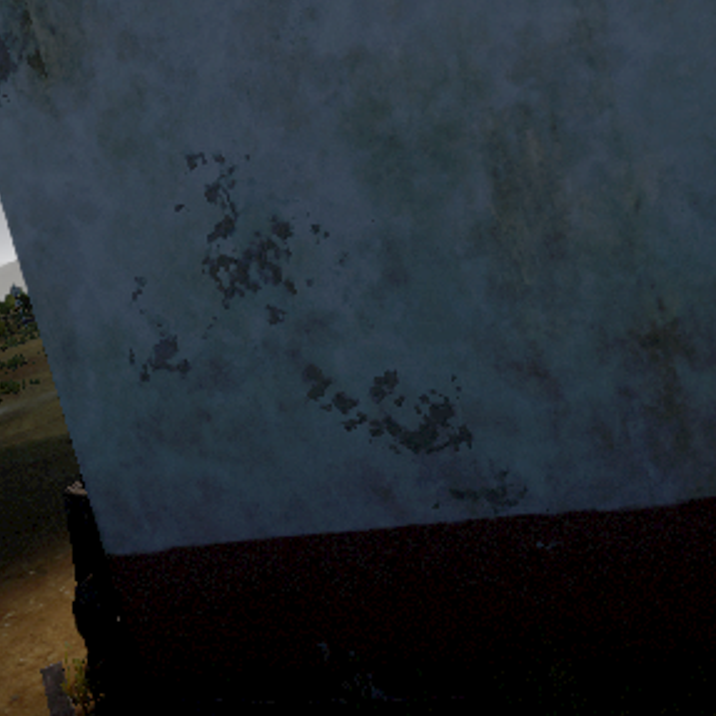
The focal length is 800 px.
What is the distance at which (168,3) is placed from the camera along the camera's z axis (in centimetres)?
345

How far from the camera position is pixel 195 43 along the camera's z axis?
3464mm

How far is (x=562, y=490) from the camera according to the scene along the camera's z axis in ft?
11.7

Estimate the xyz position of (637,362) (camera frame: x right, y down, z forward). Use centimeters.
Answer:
(112, 0, 331)

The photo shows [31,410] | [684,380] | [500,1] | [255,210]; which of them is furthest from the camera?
[31,410]

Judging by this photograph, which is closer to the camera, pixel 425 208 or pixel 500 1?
pixel 500 1

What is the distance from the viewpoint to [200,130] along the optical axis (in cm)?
358

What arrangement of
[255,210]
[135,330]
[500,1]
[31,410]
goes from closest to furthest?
[500,1] → [255,210] → [135,330] → [31,410]

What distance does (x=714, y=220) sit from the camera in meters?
3.08

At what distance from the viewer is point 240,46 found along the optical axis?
3.41 m

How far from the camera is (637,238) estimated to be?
3.18 meters

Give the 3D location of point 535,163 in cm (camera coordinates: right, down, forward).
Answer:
(71, -80, 320)

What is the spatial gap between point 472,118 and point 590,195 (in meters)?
0.56

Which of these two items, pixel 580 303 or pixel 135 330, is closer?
pixel 580 303

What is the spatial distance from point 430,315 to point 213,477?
4.66ft

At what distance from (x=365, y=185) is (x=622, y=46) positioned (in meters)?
1.15

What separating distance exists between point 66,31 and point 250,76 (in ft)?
3.29

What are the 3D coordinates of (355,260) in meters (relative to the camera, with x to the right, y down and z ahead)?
(-0.02, -0.45, 3.53)

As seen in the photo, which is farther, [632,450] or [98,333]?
[98,333]

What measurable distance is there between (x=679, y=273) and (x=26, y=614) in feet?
17.6

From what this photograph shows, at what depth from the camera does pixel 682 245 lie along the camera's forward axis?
314 centimetres

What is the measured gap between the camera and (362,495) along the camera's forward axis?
385 cm

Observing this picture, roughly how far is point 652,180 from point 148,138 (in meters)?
2.24
